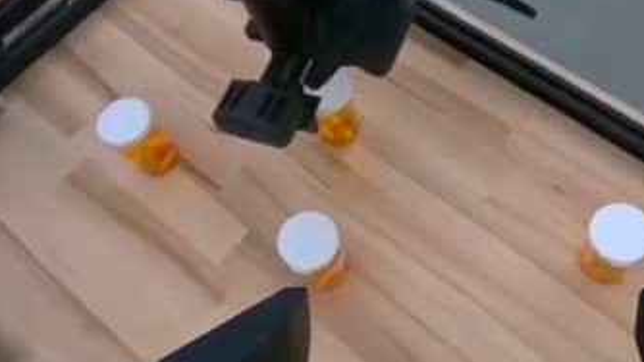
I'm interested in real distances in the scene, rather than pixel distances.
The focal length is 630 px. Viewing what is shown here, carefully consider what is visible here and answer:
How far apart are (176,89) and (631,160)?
42.8cm

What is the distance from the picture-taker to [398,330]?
0.486 m

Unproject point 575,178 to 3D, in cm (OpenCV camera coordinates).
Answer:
(21.6, -0.3, 50.8)

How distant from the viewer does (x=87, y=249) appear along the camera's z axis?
57.9 cm

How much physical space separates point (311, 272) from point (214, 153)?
18.5cm

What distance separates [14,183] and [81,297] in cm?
14.2

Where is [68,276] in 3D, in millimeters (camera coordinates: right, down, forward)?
(-213, 83, 571)

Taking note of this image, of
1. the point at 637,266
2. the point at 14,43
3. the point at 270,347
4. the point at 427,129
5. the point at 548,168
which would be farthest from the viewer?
the point at 14,43

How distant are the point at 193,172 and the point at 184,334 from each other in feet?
0.483

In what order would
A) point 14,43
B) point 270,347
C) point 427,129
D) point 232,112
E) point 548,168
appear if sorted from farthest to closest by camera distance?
point 14,43 → point 427,129 → point 548,168 → point 232,112 → point 270,347

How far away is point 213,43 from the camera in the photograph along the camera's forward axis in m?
0.652

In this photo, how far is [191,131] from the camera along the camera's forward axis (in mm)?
610

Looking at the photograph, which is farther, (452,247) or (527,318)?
(452,247)

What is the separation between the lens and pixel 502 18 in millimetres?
1613

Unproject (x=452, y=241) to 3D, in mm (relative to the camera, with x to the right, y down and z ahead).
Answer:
(109, 50, 508)

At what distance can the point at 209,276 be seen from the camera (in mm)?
542

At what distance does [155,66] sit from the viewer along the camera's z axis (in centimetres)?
65.5

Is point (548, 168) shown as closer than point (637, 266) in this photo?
No

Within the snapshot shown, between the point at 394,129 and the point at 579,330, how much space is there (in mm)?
236

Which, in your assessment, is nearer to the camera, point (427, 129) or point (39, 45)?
point (427, 129)

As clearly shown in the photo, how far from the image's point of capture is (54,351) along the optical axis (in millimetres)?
543

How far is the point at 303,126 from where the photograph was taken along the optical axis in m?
0.442

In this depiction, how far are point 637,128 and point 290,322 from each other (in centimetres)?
49.1
